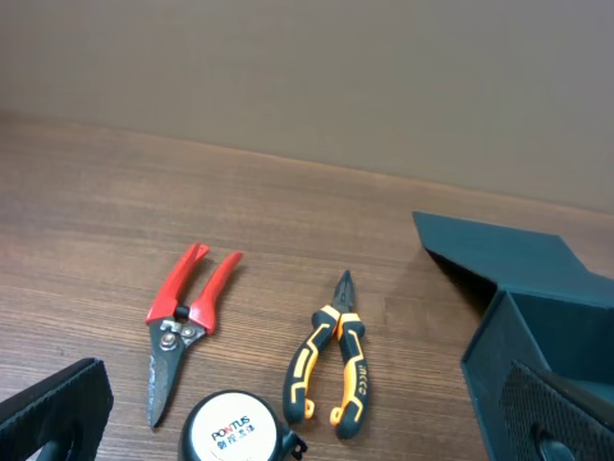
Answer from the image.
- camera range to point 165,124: 23.9 in.
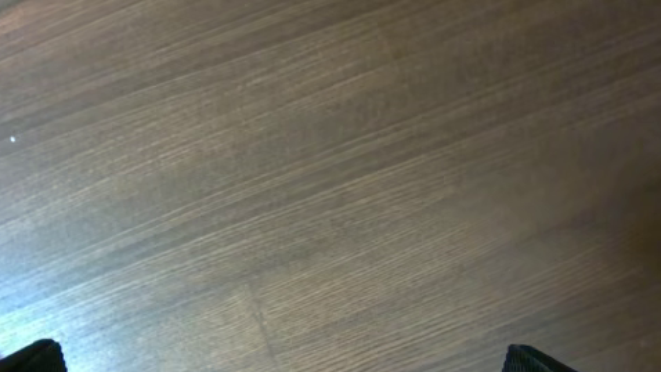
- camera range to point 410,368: 12.6 in.
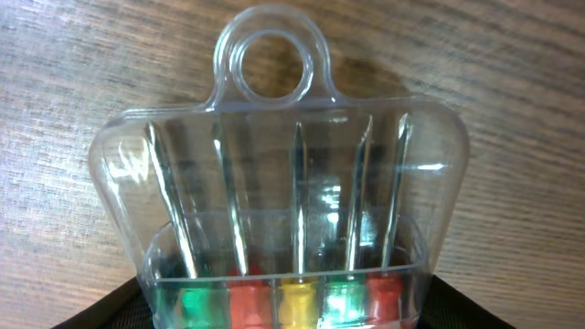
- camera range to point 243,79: 2.6 in.
